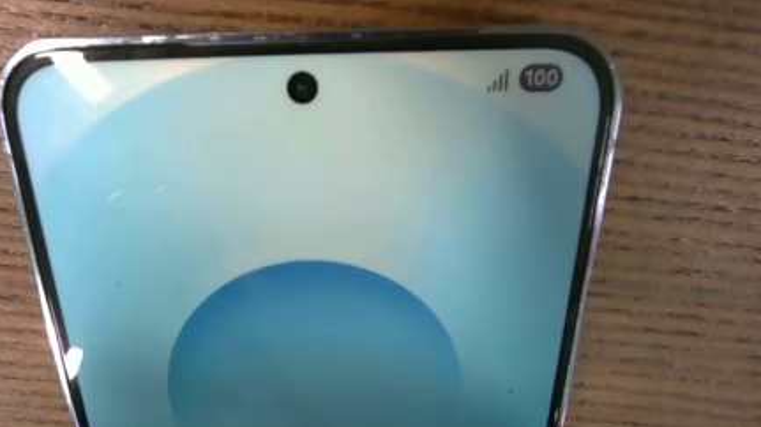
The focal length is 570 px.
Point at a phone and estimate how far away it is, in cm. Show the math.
Position in the image: (309, 198)
Edges: (47, 322), (579, 316)
Apparent size = sqrt((579 - 47)^2 + (322 - 316)^2) = 532 px
True size ≈ 7.1 cm
Depth = focal length * true size / apparent size = 570 * 7.1 / 532 = 7.6 cm
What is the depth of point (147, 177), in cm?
6.8
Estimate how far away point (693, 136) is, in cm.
7.7
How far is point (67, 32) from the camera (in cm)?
7.1
